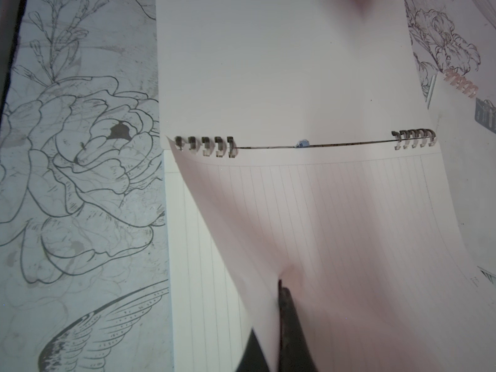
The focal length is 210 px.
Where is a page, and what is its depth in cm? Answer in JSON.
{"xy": [275, 73], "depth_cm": 19.0}
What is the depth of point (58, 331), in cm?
13.1
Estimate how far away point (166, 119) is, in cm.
17.0
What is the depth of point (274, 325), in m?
0.078
